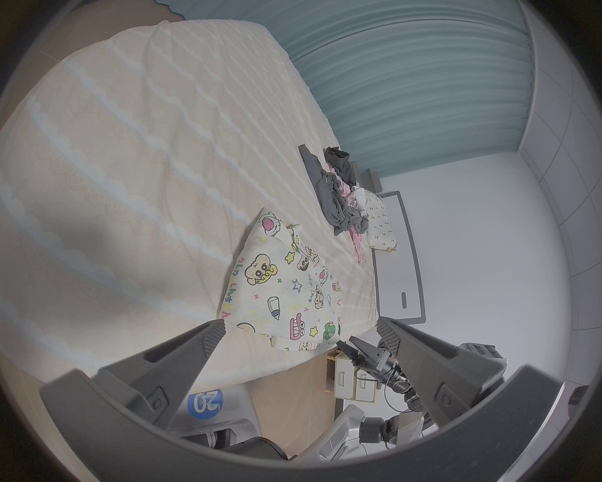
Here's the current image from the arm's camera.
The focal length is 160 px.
distance camera the spot at pixel <351, 181>
Report lengths in mm. A rough figure will do. 852 millimetres
What depth does the camera see the spot at pixel <384, 248> at (mm)? A rough figure will do. 1494 millimetres
is the spot at pixel <284, 109> further away than 200 millimetres from cam yes
